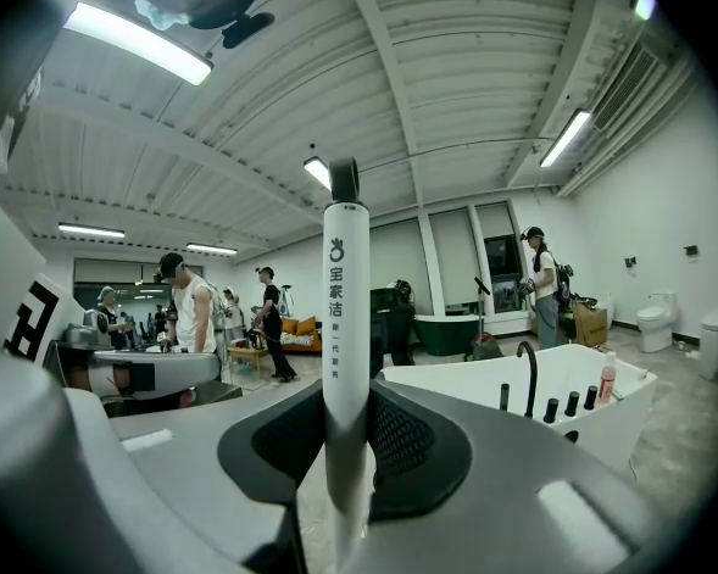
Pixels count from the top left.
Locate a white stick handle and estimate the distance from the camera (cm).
[345, 338], 7 cm
